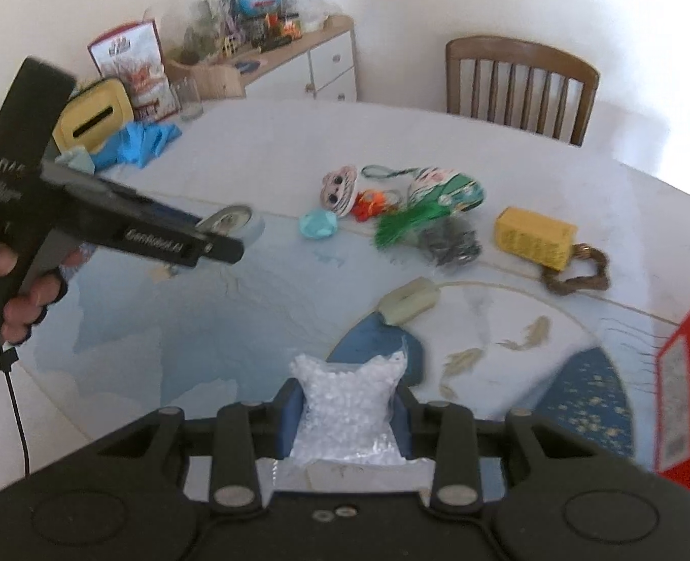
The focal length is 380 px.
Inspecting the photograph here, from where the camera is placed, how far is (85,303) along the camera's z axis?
0.345 metres

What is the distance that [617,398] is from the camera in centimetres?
22.2

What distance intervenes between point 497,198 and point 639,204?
20.7 cm

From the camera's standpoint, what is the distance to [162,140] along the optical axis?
1.836ft

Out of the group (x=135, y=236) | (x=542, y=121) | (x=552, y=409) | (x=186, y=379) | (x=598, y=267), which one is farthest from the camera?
(x=542, y=121)

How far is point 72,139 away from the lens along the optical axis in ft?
1.707

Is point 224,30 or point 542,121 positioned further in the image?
point 542,121

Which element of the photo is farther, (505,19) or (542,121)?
(542,121)

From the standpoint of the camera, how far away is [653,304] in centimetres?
27.2

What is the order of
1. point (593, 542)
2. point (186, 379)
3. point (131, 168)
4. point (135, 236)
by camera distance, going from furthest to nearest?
point (131, 168) → point (186, 379) → point (135, 236) → point (593, 542)

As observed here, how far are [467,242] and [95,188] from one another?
0.927ft

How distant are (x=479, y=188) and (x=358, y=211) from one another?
12.4cm

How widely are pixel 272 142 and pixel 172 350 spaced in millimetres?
346

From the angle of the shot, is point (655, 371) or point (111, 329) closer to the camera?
point (655, 371)

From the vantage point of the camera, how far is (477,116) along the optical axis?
104.1 cm

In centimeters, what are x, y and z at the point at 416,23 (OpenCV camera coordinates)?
(21.6, -79.8, 95.9)

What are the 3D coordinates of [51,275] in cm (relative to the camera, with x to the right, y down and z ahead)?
(-17.3, -0.6, 17.4)

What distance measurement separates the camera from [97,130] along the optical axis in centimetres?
56.2

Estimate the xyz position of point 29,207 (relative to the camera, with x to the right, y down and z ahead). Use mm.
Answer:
(-148, -37, 129)

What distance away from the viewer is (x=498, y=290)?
30.3 cm

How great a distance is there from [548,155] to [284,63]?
64.7 cm

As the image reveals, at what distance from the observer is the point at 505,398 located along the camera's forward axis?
23.9 cm

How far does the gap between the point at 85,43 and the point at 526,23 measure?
45.31 inches
